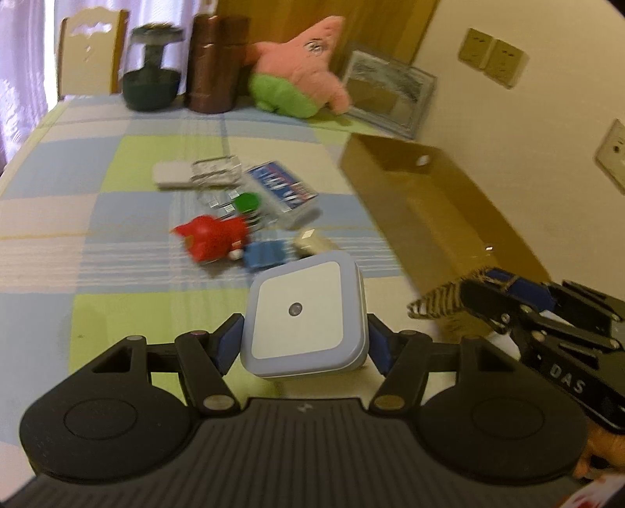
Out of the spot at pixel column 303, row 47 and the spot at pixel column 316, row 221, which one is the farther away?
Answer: the spot at pixel column 303, row 47
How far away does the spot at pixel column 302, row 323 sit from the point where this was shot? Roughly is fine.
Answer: 0.13 m
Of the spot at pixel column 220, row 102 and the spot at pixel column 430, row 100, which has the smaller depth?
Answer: the spot at pixel column 220, row 102
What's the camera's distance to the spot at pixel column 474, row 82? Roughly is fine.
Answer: 0.46 m
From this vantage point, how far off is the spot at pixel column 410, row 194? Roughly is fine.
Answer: 0.46 m
